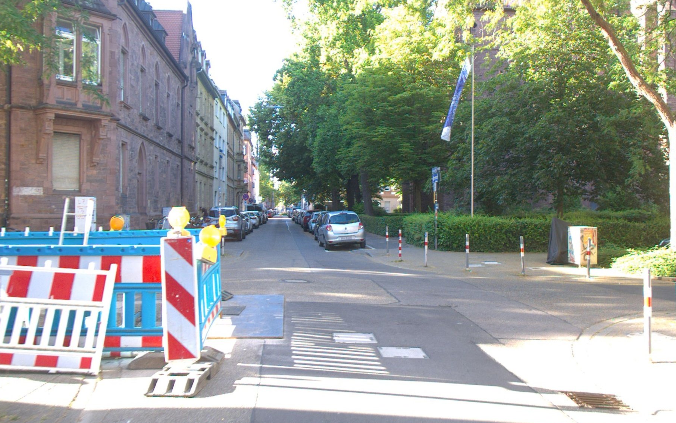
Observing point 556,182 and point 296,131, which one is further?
point 296,131

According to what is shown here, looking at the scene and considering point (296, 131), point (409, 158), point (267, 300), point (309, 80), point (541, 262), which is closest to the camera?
point (267, 300)

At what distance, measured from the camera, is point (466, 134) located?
2777cm

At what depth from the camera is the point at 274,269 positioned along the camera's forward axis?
48.7 feet

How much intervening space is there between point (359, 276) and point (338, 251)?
9.70 meters

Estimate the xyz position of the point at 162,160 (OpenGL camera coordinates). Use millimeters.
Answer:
(-9536, 2652, -32920)

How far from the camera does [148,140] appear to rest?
29.2 meters

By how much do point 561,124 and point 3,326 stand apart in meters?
25.4

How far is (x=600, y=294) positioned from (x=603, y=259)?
676cm

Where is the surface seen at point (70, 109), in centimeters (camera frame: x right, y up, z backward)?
(-913, 331, -2072)

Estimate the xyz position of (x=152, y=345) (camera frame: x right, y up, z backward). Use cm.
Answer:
(-179, -123, -584)

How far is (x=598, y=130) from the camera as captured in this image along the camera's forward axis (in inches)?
941

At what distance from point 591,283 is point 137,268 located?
36.7 feet

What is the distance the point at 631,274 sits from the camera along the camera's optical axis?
15385mm

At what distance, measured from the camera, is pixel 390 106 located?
3184 cm

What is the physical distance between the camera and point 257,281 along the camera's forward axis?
39.3 ft

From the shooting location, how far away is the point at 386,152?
104 feet

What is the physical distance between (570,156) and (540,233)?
3106 mm

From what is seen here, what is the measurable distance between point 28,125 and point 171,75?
1544 centimetres

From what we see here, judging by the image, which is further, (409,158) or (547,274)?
(409,158)

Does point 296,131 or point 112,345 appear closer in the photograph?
point 112,345

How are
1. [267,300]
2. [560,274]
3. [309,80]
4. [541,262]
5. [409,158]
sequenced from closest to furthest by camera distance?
[267,300], [560,274], [541,262], [409,158], [309,80]

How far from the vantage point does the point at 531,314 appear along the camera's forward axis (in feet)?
29.6
